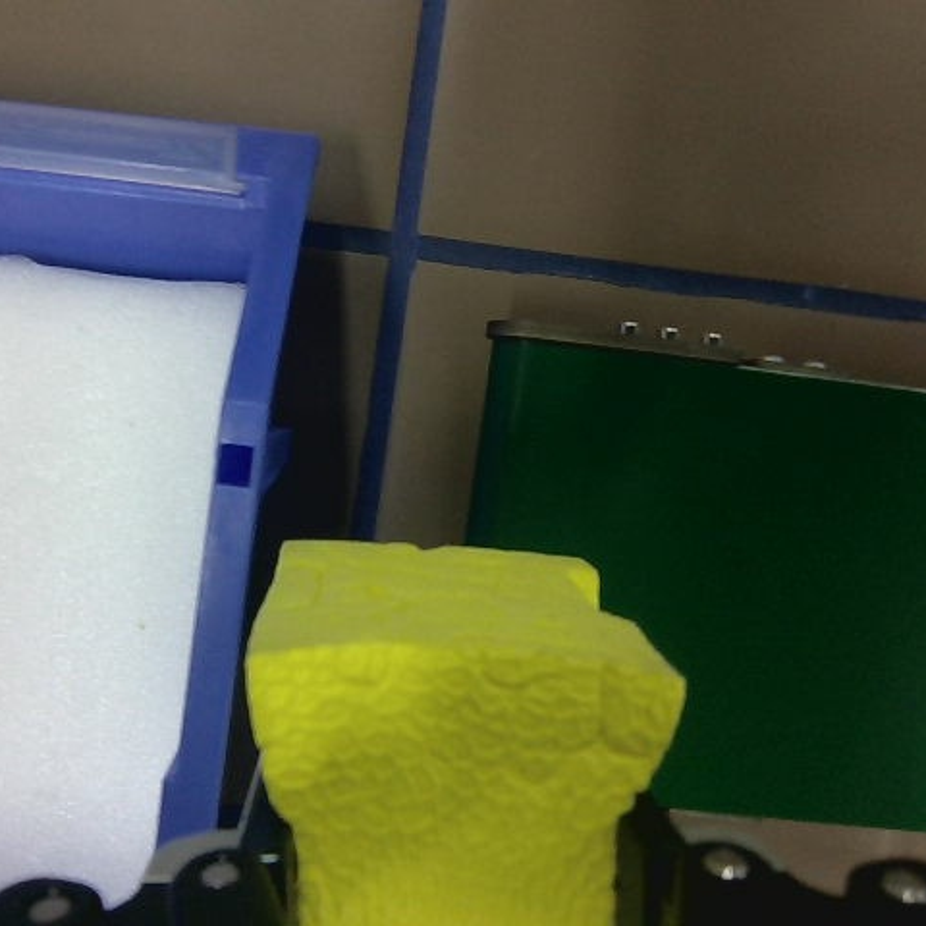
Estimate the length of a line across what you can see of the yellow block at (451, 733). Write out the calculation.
Physical size ≈ 6.1 cm
Edge pixels: (253, 733), (674, 733)
Size in pixels = 674 − 253 = 421 px
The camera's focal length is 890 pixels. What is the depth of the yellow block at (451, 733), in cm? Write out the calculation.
Depth = focal length × physical size / size in pixels = 890 × 6.1 / 421 = 12.9 cm
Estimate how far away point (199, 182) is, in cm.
28.4
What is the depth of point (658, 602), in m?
0.293
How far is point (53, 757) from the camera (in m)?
0.329
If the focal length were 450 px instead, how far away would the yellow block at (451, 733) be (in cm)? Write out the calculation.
Depth = focal length × physical size / size in pixels = 450 × 6.1 / 421 = 6.5 cm
